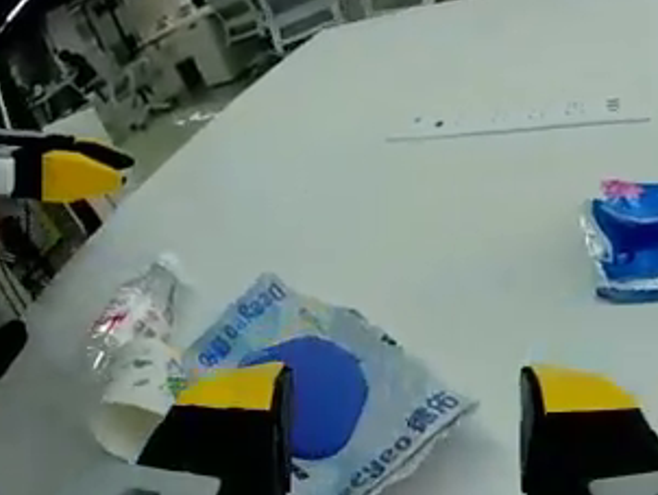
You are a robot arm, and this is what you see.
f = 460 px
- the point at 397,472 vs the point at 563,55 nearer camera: The point at 397,472.
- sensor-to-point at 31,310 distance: 56.5 cm.
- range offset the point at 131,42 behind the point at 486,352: 455.5 cm.
